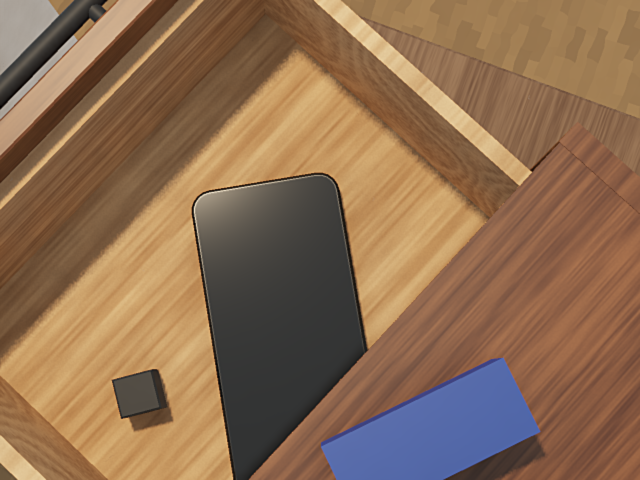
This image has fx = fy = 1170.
which one is more distant the phone seen at [276, 305] or the block seen at [436, 429]
(A) the block
(B) the phone
(B) the phone
Check which of the point at [376, 289] and the point at [593, 345] is farther from the camera.
(A) the point at [376, 289]
(B) the point at [593, 345]
(A) the point at [376, 289]
depth from camera for the point at [418, 201]
(A) 0.301 m
(B) 0.599 m
(B) 0.599 m
